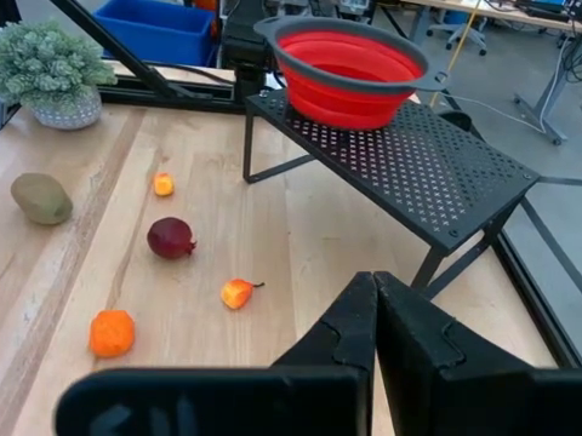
Check the length of the brownish-green oval fruit at <38, 193>.
A) 0.03 m
B) 0.07 m
C) 0.01 m
D) 0.02 m

B

What's the z-distance of the brownish-green oval fruit at <38, 193> from the camera?
A) 0.45 m
B) 0.26 m

A

